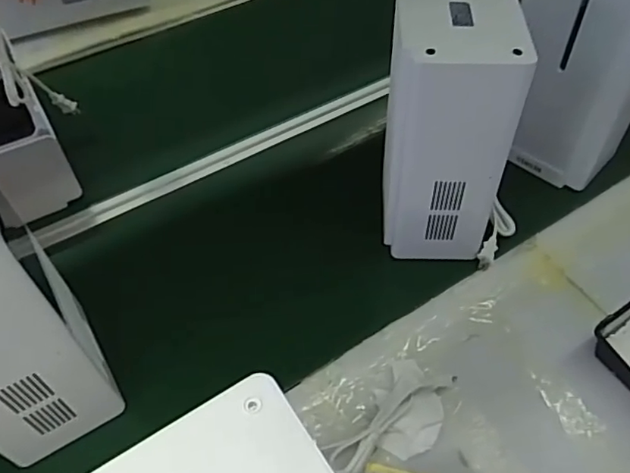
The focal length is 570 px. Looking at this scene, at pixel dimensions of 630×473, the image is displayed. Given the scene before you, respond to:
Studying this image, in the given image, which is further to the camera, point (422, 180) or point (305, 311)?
point (305, 311)

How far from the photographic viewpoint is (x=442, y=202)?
767 millimetres

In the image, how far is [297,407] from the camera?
71.3 cm

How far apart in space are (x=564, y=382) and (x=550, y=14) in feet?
1.66

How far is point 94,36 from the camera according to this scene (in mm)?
1203

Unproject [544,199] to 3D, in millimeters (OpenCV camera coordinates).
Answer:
(404, -65, 988)

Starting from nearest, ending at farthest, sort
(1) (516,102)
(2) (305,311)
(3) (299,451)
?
(3) (299,451)
(1) (516,102)
(2) (305,311)

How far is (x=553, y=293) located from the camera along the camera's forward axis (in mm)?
776

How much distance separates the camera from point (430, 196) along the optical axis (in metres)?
0.76

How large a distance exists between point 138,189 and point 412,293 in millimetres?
498

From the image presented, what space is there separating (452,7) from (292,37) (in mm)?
598

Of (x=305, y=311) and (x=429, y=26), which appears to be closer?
(x=429, y=26)

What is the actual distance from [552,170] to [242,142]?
0.54m

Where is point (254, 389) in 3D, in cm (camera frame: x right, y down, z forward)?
(-3.8, 9.8, 36.9)

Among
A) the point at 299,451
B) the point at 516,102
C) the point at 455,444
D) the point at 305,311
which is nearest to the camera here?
the point at 299,451

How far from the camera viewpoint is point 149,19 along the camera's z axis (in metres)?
1.25

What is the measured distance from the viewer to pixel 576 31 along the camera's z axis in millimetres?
772

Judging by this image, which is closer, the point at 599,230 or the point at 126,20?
the point at 599,230

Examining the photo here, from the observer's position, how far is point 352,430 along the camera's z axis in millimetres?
693

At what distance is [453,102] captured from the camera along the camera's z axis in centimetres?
63.6

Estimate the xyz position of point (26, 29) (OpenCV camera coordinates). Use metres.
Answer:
(-0.555, -0.398, 1.129)

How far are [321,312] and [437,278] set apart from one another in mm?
200

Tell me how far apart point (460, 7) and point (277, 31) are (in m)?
0.63
